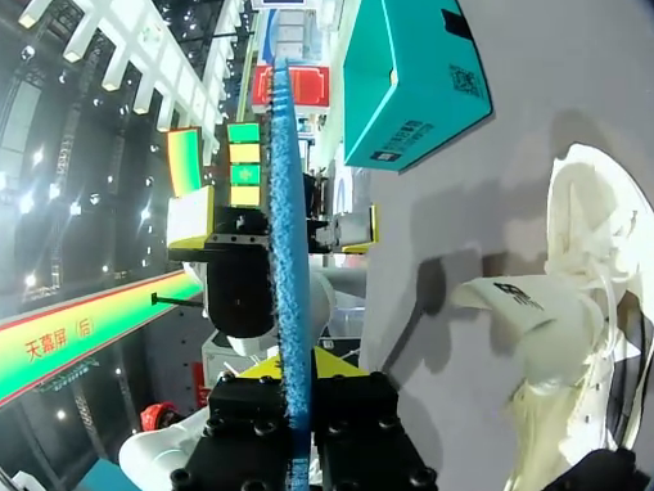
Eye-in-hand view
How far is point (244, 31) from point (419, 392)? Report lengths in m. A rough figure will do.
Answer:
Somewhere around 10.2 m.
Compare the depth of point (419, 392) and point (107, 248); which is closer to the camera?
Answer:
Closer: point (419, 392)
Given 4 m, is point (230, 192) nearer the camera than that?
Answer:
no
